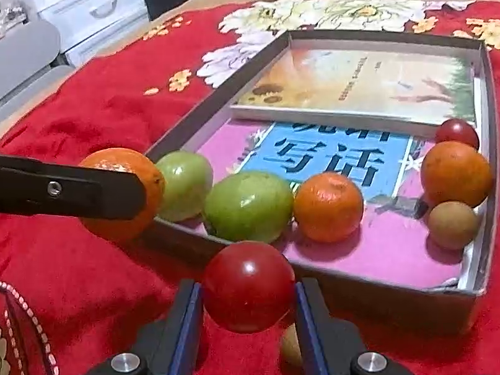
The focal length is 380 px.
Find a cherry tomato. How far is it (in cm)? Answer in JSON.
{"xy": [248, 285], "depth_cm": 10.9}
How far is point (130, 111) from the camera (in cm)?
39.7
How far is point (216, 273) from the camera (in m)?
0.115
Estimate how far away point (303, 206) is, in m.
0.199
